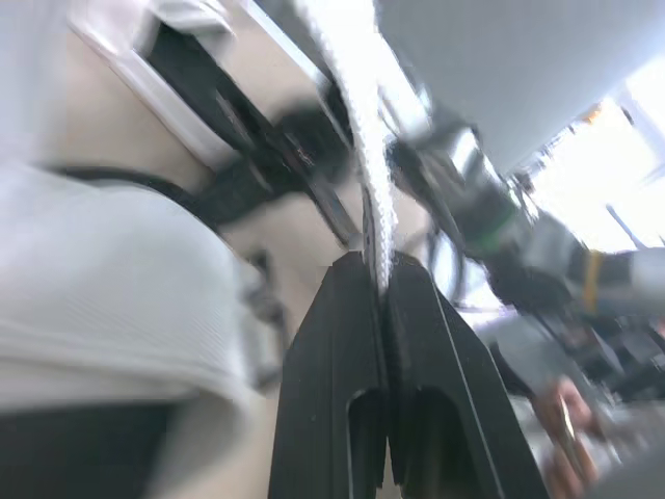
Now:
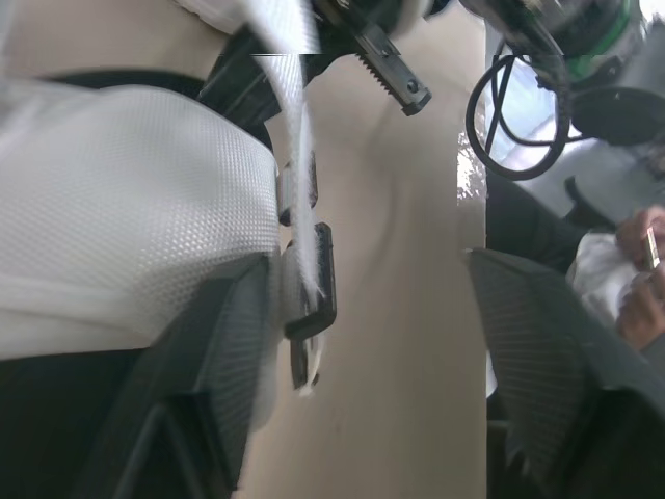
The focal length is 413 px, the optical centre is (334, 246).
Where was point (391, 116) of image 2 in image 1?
[336, 257]
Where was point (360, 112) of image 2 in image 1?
[310, 249]
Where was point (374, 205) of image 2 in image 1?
hidden
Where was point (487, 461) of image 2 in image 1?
out of view
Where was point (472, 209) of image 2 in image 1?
hidden
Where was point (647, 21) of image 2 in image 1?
[532, 218]
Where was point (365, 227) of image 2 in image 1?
hidden
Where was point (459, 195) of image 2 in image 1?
hidden
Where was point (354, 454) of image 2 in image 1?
out of view
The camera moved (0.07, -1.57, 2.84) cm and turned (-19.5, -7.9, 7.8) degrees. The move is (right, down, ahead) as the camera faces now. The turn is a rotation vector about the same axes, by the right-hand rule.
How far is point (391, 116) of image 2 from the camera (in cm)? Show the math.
Match in image 1: (336, 257)
Lens distortion: small
Corrected for the turn = (336, 257) rotated by (19.5, 7.9, -7.8) degrees = (387, 107)
Disparity in y = 107 - 116 = -9 px, too small to triangulate
Depth ≈ 30.3 cm
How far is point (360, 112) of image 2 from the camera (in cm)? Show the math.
Match in image 1: (310, 249)
Lens distortion: small
Corrected for the turn = (310, 249) rotated by (19.5, 7.9, -7.8) degrees = (358, 103)
Disparity in y = 103 - 112 = -9 px, too small to triangulate
Depth ≈ 28.4 cm
